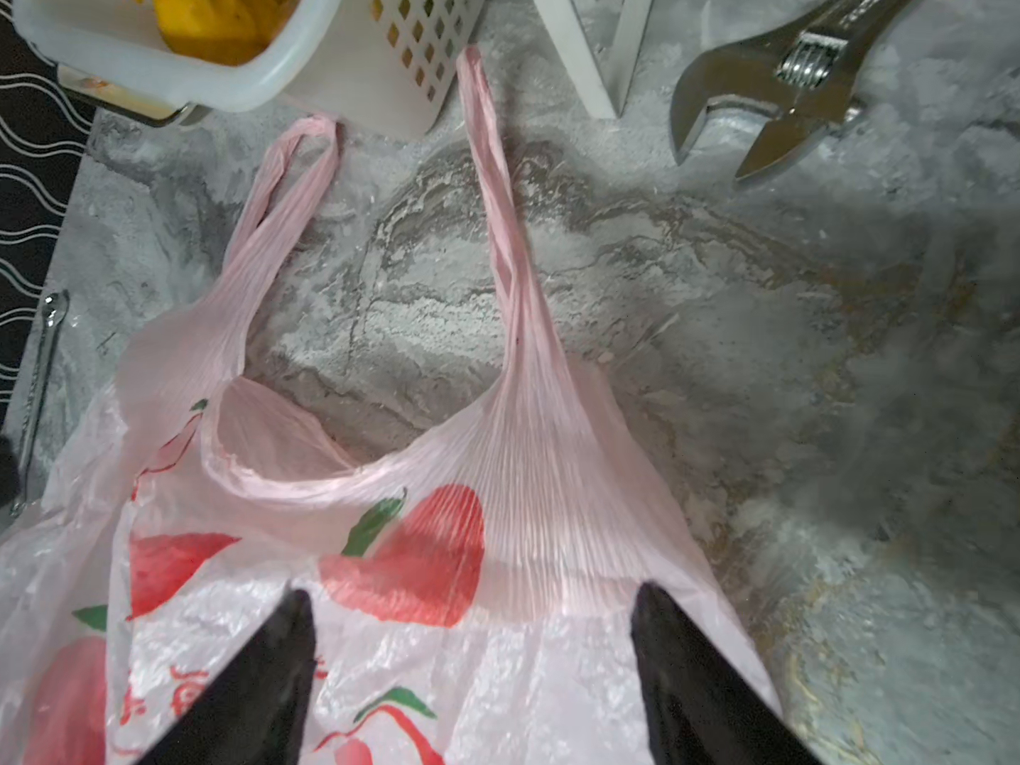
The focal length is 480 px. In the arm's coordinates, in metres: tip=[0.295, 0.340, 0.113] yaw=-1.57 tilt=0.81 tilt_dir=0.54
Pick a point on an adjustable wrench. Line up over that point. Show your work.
Adjustable wrench: at (785, 70)
Going straight down, the gripper lands at: (553, 562)
Error right in the picture ~ 0.077 m
Error up in the picture ~ 0.150 m
Picture right, in the arm's axes = (cos(yaw), sin(yaw)) = (cos(-1.57), sin(-1.57)) = (0.001, -1.000)
Picture up, in the arm's axes = (-sin(yaw), cos(yaw)) = (1.000, 0.001)
Move = error right * picture right + error up * picture up = 0.077 * (0.001, -1.000) + 0.150 * (1.000, 0.001) = (0.150, -0.077) m
Goal = tip + move = (0.295, 0.340) + (0.150, -0.077) = (0.445, 0.263) m
Distance to move = sqrt(0.150**2 + (-0.077)**2) = 0.169 m
Lined up to begin with (within 0.02 m)? 0.169 >= 0.02, so no
